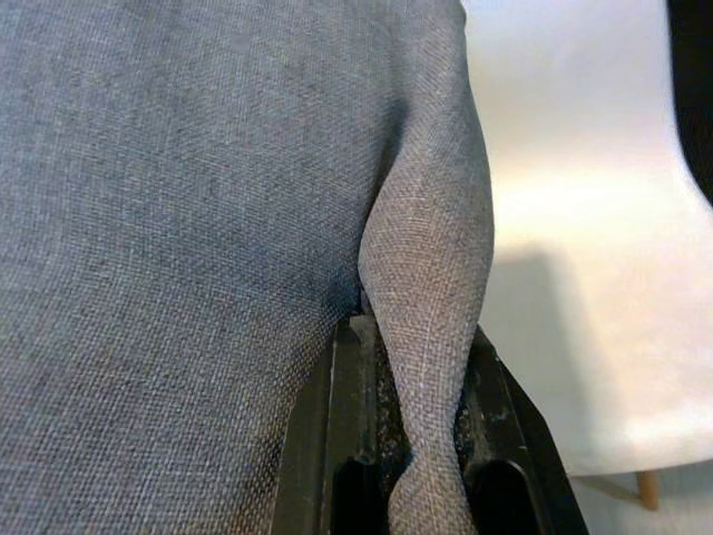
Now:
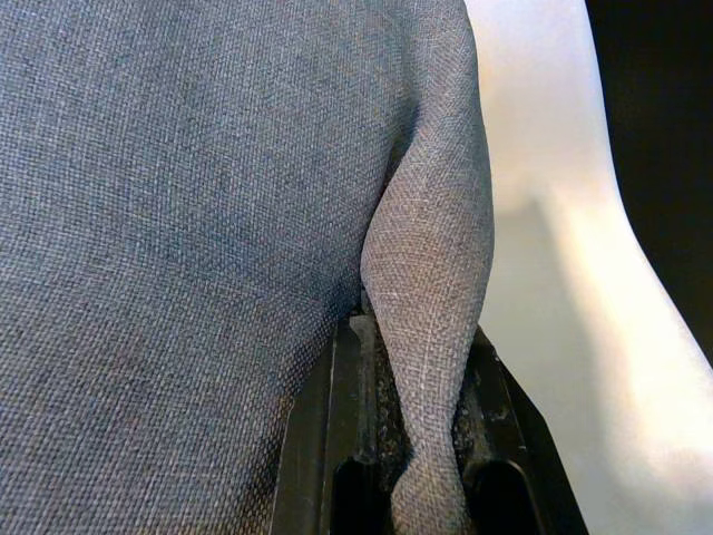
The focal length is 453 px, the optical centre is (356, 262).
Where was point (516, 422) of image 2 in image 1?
on the gripper
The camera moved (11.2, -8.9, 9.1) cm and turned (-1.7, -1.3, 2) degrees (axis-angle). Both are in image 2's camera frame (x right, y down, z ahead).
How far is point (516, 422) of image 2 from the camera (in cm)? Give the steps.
In image 1: it moves with the camera, so can't triangulate
Depth ≈ 6.5 cm
